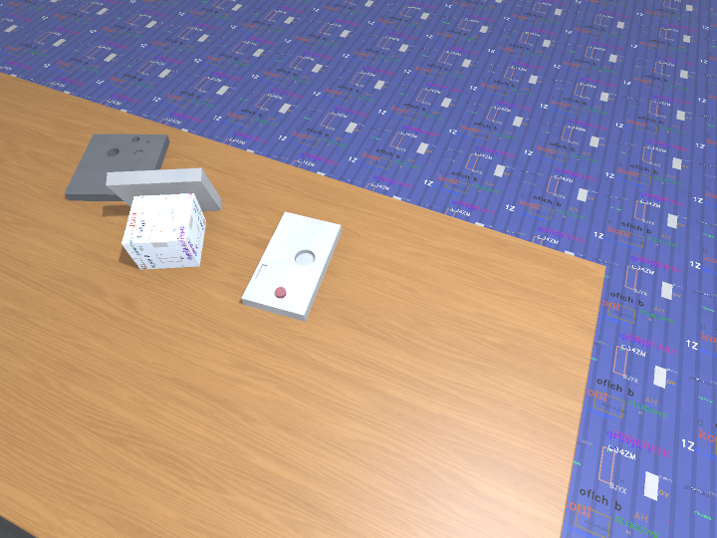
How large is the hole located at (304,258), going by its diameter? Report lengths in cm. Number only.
3.3
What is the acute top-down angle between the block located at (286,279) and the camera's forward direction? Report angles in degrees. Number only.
17
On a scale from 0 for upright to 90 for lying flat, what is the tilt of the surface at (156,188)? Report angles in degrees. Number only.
17
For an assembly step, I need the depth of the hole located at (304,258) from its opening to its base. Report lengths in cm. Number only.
1.0
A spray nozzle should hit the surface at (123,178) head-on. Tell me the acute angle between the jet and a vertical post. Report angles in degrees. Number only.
18
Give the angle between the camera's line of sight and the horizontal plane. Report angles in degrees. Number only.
57
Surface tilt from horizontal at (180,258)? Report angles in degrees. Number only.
90
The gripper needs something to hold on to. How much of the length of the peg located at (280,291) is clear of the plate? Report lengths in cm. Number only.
0.7
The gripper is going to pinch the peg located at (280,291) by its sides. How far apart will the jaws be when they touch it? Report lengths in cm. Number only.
1.7
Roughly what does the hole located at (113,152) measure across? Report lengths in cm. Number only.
2.3
